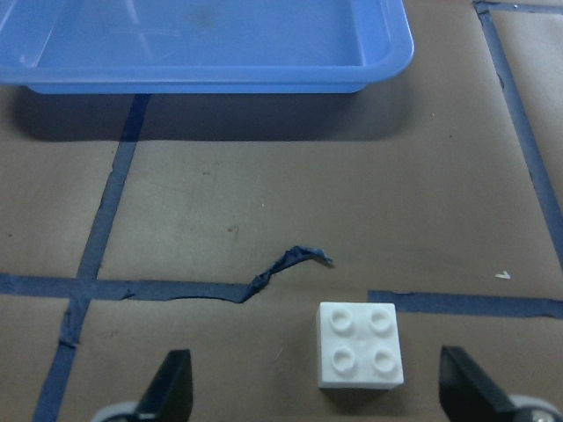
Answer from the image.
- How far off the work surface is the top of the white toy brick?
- 2.4 cm
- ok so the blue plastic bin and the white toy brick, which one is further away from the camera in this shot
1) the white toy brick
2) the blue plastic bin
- 2) the blue plastic bin
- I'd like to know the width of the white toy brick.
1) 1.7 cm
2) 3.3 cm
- 2) 3.3 cm
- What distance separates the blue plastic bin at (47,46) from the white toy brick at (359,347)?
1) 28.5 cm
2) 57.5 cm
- 1) 28.5 cm
